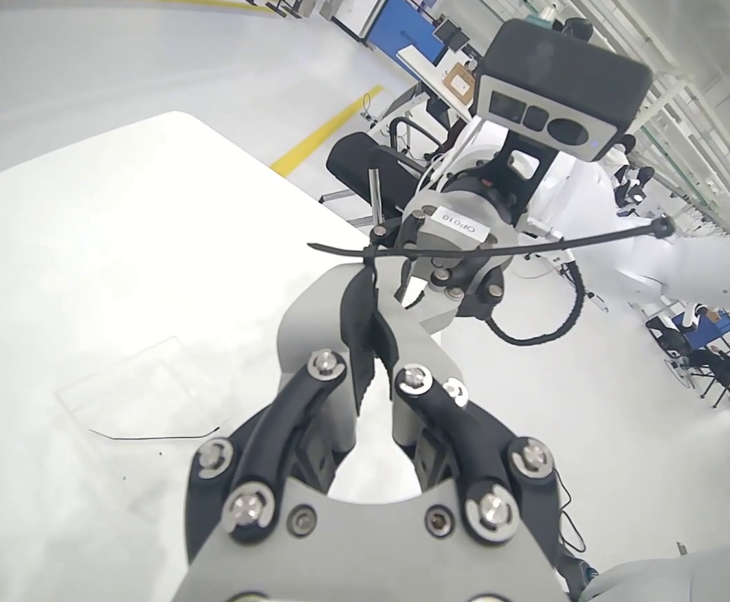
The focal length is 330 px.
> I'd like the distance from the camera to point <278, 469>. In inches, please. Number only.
2.6
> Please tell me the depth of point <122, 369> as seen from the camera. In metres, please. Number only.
0.284
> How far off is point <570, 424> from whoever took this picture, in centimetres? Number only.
221.9
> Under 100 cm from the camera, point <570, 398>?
nope
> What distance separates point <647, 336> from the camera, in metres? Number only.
4.122
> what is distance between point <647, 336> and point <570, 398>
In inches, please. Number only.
109.7
